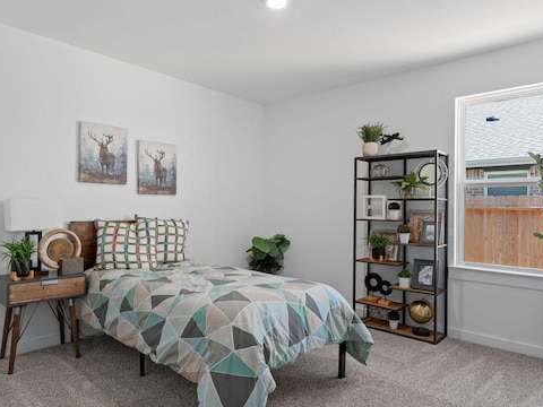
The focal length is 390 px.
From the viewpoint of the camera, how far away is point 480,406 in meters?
2.41

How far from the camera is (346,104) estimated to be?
452 cm

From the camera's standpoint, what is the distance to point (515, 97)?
349cm

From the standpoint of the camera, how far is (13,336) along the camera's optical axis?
8.93 ft

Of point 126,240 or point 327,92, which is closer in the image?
point 126,240

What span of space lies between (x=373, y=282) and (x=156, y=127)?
2.84 meters

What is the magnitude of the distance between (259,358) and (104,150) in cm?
260

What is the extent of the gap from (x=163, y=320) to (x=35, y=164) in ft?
6.17

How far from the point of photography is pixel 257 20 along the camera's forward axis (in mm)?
2952

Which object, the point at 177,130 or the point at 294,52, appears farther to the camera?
the point at 177,130

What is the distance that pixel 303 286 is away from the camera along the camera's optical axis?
268 cm

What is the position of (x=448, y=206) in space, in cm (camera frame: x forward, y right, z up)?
(376, 170, -3)

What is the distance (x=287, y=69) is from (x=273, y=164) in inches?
61.2

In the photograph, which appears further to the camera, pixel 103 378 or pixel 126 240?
pixel 126 240

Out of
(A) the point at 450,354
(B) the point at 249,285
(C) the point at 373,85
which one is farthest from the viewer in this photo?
(C) the point at 373,85

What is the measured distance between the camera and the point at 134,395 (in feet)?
8.12

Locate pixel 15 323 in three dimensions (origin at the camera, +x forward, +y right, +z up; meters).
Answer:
(2.74, -1.82, -0.86)

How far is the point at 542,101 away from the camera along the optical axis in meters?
3.36

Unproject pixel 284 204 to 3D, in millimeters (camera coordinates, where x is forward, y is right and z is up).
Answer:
(5148, 172, -7)

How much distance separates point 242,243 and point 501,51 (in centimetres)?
342

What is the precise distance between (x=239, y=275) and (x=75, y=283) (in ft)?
4.20

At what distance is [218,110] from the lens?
4780 millimetres

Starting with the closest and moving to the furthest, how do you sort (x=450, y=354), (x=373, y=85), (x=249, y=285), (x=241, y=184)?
(x=249, y=285)
(x=450, y=354)
(x=373, y=85)
(x=241, y=184)
